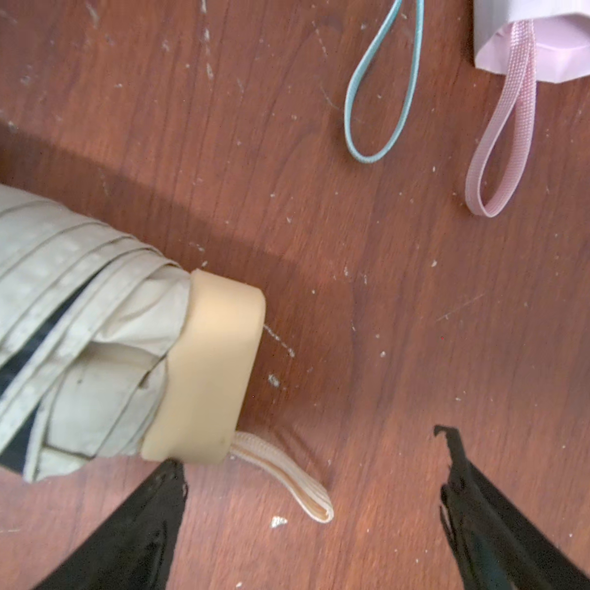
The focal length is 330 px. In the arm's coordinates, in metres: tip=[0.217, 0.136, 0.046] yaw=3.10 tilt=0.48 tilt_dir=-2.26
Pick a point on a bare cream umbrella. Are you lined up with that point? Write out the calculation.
Bare cream umbrella: at (14, 316)
Where the gripper would land: (295, 418)
Gap right in the picture ≈ -0.070 m
Gap up in the picture ≈ 0.047 m
Picture right, in the arm's axes = (cos(yaw), sin(yaw)) = (cos(3.10), sin(3.10)) = (-0.999, 0.042)
Picture up, in the arm's axes = (-sin(yaw), cos(yaw)) = (-0.042, -0.999)
Move = gap right · picture right + gap up · picture up = -0.070 · (-0.999, 0.042) + 0.047 · (-0.042, -0.999) = (0.068, -0.050) m
New position = tip + move = (0.217, 0.136) + (0.068, -0.050) = (0.285, 0.086) m
Distance to move = √(0.068² + (-0.050)²) = 0.084 m
Lined up (within 0.02 m)? 0.084 ≥ 0.02, so no
